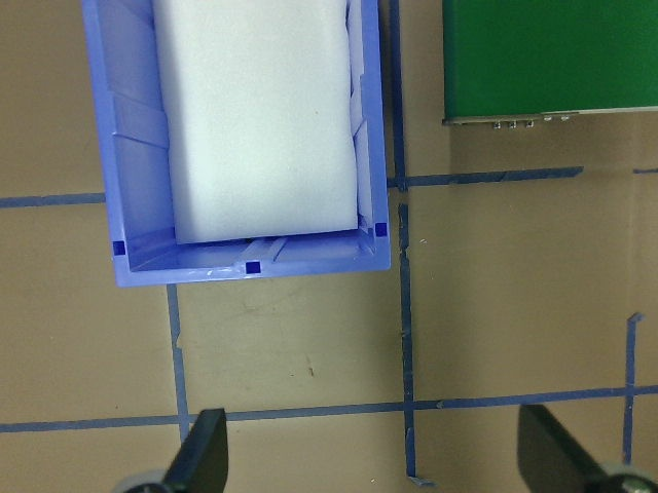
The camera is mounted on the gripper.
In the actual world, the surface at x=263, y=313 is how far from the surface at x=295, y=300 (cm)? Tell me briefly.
About 3.6 cm, straight-line.
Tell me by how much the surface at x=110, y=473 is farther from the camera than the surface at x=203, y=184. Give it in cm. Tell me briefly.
7.4 cm farther.
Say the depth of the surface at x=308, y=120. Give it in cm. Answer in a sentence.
That's 43.6 cm.
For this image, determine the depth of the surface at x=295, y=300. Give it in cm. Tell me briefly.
Approximately 49.1 cm.
